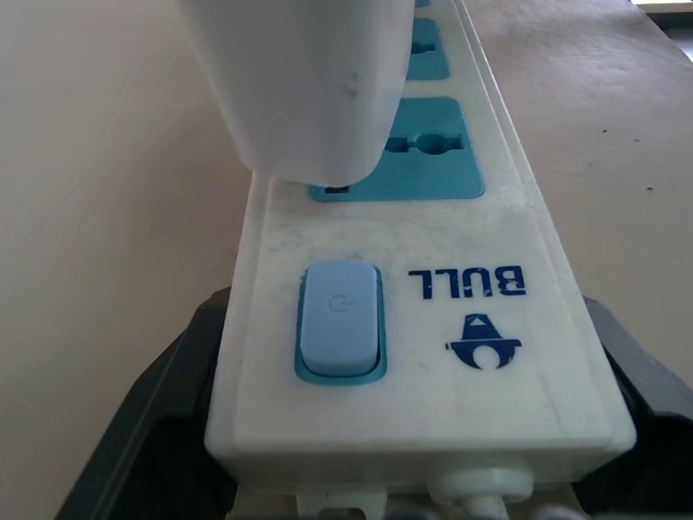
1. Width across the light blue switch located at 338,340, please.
1.1cm
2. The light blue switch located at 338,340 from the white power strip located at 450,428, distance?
1.9cm
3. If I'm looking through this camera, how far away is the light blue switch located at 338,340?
6.1cm
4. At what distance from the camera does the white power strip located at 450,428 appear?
5.6cm
